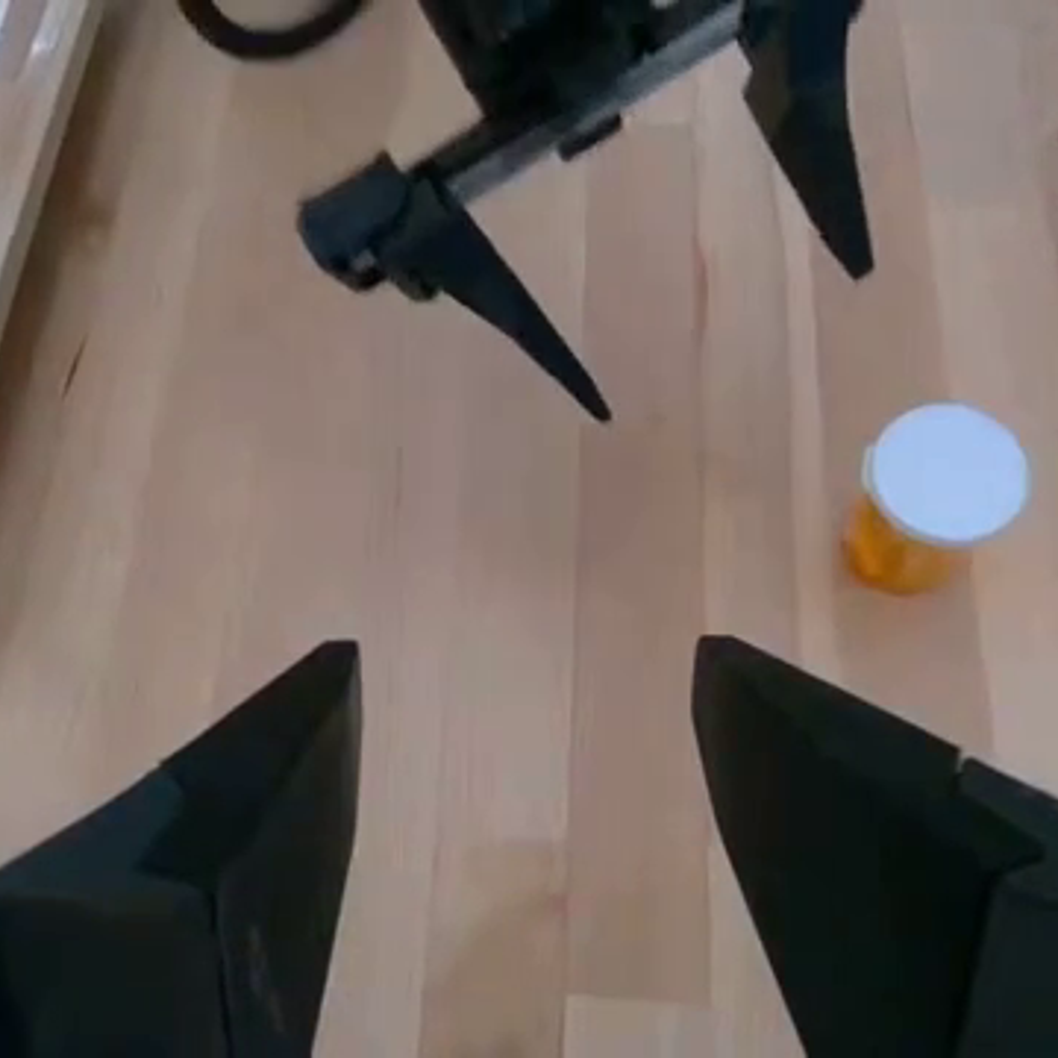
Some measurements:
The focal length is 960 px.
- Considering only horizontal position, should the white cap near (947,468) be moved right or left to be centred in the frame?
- left
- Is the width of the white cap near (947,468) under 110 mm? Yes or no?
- yes
